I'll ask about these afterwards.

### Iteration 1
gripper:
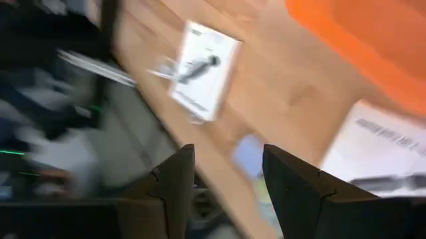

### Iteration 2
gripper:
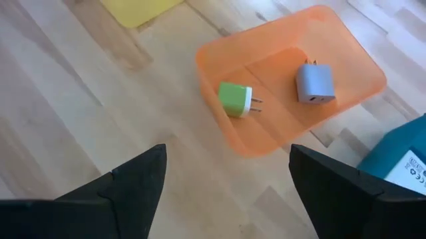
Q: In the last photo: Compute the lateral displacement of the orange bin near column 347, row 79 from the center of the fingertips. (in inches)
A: 7.2 inches to the right, roughly.
